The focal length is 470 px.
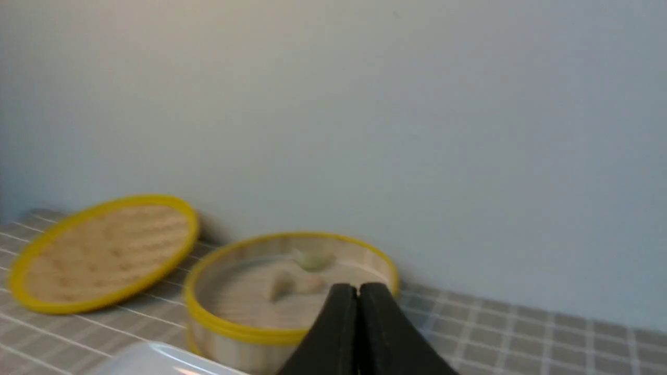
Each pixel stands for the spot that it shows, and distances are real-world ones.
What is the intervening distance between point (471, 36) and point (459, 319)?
36.1cm

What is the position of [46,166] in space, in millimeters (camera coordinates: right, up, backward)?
(-602, 60, -964)

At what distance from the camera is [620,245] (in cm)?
58.0

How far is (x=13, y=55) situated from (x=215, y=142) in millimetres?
472

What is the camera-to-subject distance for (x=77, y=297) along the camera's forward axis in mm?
683

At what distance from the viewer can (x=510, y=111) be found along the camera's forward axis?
57.5 cm

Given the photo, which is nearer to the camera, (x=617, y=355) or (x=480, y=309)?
(x=617, y=355)

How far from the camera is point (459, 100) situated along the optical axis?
59.3cm

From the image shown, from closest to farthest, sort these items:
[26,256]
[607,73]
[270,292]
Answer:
[607,73]
[270,292]
[26,256]

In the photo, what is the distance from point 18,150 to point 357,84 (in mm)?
773

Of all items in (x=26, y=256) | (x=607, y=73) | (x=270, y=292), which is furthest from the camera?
(x=26, y=256)

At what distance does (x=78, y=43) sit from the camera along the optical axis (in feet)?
2.704

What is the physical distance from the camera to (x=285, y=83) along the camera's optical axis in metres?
0.683

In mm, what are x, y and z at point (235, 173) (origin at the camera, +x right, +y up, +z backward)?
(-178, 38, -776)

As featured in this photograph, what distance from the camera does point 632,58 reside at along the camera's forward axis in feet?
1.669

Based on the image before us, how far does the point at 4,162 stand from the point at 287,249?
725 mm

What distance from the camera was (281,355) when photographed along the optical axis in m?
0.482

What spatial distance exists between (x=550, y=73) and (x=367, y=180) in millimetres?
272

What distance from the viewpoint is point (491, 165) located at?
605mm

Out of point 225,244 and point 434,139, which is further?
point 225,244

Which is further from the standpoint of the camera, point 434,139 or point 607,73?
point 434,139

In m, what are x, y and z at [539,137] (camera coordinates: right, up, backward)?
(0.235, 0.071, -0.571)

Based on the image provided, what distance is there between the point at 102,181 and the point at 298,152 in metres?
0.444
